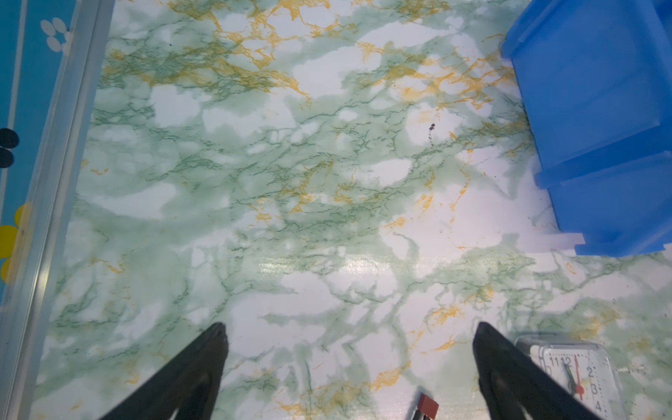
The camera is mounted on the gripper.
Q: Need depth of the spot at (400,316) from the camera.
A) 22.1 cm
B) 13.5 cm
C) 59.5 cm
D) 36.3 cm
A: A
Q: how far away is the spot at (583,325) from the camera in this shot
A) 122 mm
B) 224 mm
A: B
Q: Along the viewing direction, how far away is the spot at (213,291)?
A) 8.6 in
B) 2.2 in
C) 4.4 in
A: A
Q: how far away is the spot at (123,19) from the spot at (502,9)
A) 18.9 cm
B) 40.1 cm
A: B
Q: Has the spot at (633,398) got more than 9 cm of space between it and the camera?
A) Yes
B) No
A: A
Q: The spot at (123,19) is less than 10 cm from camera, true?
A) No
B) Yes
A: A
